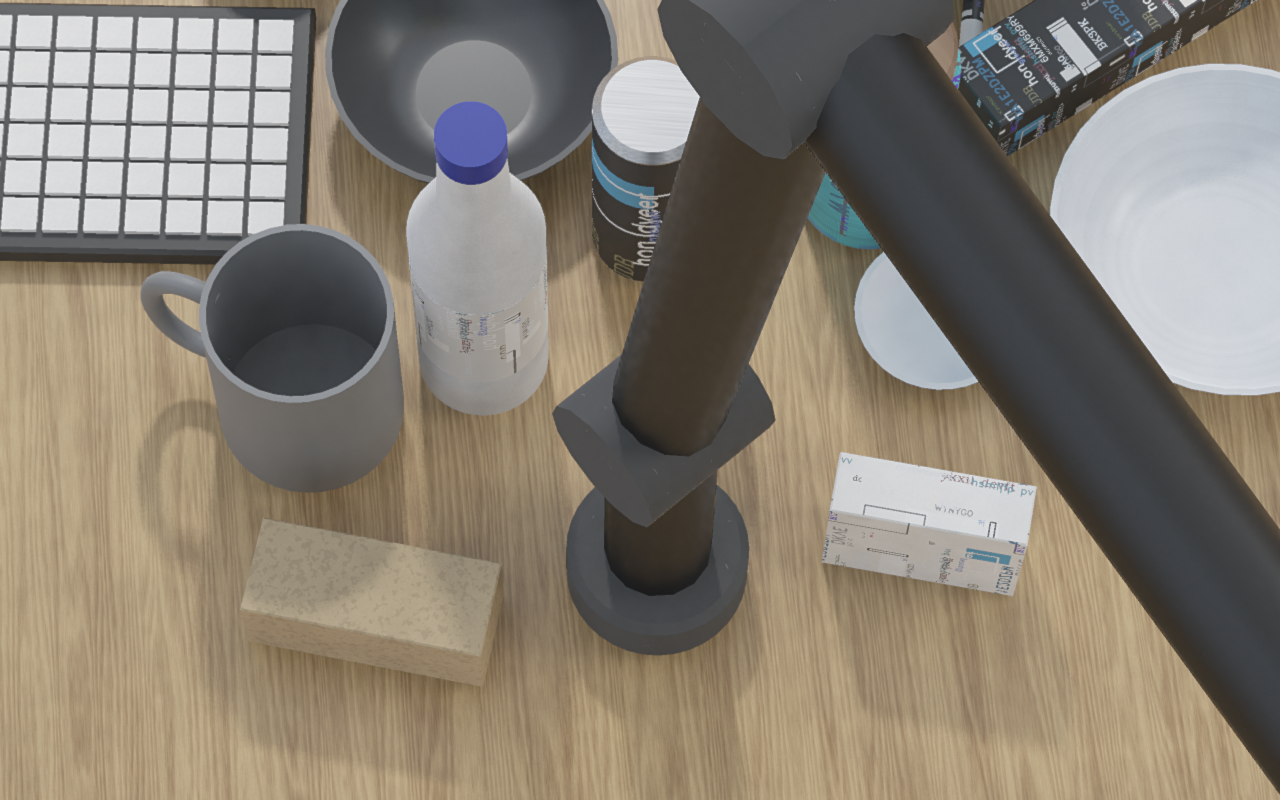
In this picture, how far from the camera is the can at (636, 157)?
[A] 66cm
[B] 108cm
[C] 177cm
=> [C]
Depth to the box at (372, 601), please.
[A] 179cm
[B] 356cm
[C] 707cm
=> [A]
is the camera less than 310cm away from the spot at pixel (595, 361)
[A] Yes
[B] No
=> [A]
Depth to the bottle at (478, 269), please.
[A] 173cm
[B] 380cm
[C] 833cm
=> [A]
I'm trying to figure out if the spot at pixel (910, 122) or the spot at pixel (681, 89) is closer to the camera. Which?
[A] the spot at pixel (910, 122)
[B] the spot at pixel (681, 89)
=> [A]
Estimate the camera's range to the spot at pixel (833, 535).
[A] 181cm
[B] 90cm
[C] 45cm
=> [A]
